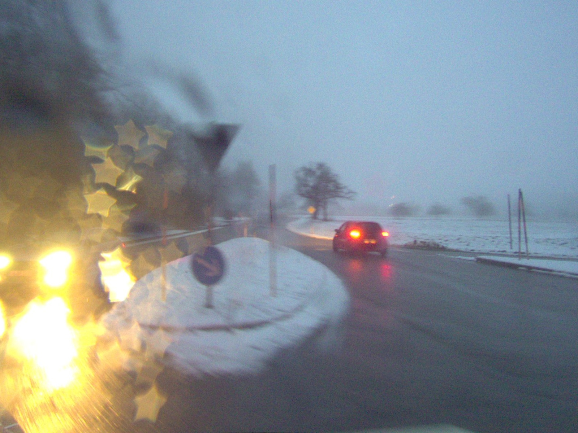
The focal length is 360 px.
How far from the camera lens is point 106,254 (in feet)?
31.8

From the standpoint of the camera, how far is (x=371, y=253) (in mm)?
14027

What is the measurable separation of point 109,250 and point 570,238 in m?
23.8

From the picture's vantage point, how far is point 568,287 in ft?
31.6

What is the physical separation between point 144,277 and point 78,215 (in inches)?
928

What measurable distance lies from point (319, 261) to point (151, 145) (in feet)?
119

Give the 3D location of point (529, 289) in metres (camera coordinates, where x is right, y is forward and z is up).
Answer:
(5.27, 8.25, -1.55)

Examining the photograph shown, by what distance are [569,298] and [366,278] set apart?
419cm

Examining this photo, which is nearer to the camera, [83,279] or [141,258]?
[83,279]

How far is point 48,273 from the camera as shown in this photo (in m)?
7.71

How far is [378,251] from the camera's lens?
14.0m

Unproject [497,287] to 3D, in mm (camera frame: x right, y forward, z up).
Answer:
(4802, 8637, -1583)

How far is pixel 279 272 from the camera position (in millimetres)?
9261

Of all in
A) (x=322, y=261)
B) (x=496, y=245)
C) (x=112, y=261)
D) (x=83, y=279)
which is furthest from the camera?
(x=496, y=245)

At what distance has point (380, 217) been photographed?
46.5ft

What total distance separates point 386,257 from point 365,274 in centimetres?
402

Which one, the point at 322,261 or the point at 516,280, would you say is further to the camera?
the point at 322,261

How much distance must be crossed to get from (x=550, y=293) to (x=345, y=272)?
482 cm

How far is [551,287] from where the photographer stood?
27.9 feet

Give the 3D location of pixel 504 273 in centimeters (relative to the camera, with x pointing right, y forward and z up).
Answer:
(619, 1080, -161)

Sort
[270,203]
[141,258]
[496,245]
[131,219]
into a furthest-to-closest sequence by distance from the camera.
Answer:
[131,219] → [496,245] → [141,258] → [270,203]

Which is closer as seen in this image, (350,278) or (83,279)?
(83,279)

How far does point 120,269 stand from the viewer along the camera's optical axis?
1076cm
